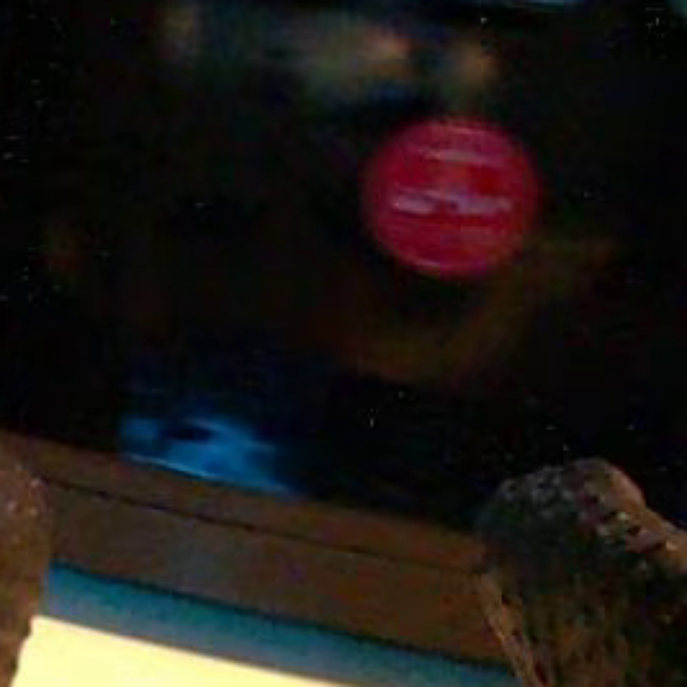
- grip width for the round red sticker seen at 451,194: 5 cm
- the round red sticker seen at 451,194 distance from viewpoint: 30 cm
